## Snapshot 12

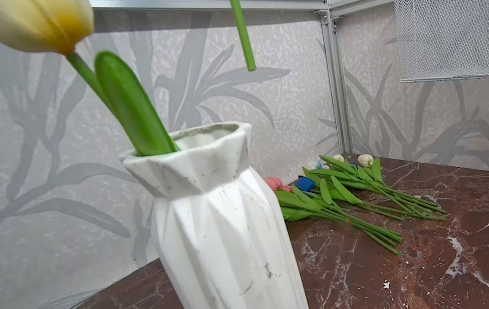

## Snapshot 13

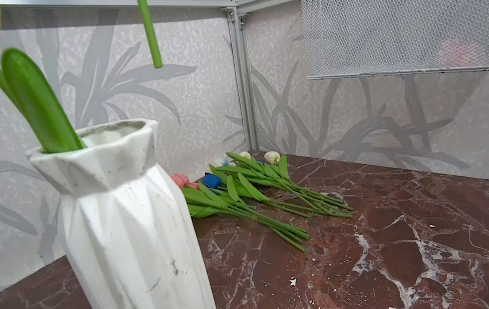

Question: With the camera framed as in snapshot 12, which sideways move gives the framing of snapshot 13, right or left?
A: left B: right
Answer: B

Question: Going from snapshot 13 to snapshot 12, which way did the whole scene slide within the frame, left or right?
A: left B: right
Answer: B

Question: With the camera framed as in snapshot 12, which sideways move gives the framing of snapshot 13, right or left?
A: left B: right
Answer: B

